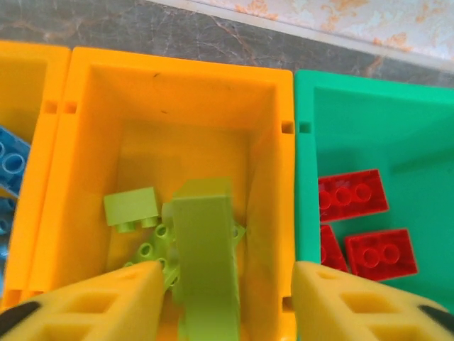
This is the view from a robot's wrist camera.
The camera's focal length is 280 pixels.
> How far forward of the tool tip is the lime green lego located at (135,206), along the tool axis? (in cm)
7.7cm
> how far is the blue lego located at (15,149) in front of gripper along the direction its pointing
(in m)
0.097m
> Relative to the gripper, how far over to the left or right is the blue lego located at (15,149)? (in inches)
Left by 5.5in
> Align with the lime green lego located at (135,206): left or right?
Left
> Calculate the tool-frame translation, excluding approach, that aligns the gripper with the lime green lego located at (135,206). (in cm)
Left by 5.8cm, then down by 2.4cm
